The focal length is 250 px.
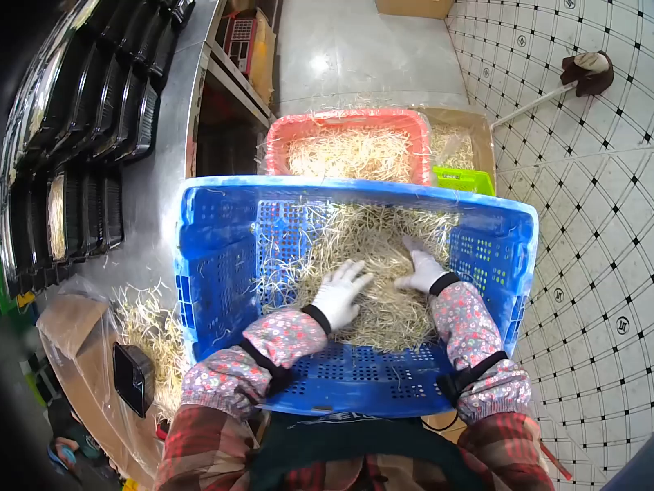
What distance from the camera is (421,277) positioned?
44.3cm

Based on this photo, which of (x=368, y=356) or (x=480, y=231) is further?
(x=368, y=356)

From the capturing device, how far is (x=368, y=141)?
66.9 cm

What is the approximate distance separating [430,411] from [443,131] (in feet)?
4.00

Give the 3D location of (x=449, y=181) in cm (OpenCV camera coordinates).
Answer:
(54.6, -29.0, 101.1)

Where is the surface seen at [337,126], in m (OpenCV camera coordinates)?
(0.021, -0.333, 0.651)

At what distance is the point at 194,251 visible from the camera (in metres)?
0.39

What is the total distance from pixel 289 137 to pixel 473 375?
2.422 feet

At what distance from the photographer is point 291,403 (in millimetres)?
388

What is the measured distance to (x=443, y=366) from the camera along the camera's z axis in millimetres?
489

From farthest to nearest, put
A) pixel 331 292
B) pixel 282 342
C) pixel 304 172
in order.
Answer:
1. pixel 304 172
2. pixel 331 292
3. pixel 282 342

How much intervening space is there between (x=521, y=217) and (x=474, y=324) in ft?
0.66

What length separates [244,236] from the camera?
599 mm

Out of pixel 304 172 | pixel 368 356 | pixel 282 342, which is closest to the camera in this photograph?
pixel 282 342

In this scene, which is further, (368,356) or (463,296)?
(368,356)

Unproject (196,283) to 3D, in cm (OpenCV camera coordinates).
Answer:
(-22.2, 6.4, 38.1)

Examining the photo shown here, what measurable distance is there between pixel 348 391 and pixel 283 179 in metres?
0.40

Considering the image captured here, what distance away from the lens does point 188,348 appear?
1.240 ft

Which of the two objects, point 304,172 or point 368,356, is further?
point 304,172

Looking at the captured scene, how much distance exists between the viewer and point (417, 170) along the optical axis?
61.2 centimetres

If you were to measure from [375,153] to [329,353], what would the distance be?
1.797 ft

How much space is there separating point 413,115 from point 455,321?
517 mm

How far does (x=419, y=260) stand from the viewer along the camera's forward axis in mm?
467
